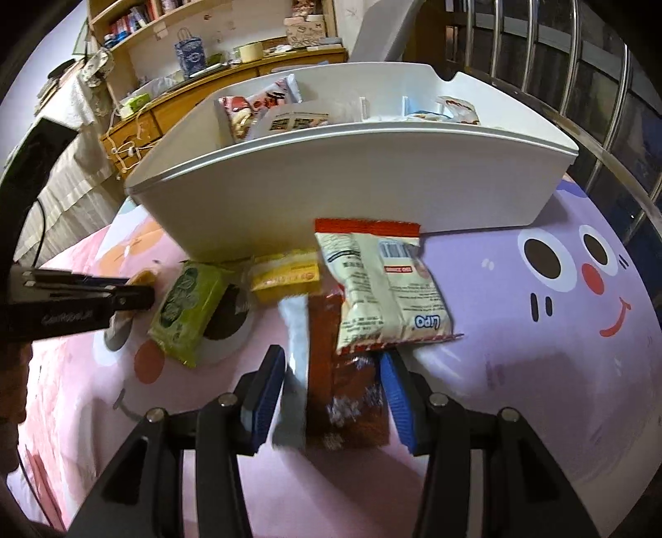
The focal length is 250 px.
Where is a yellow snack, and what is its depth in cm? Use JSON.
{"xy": [290, 273], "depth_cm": 14.5}
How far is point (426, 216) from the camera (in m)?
0.153
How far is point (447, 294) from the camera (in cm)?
14.6
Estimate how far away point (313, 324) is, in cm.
13.4
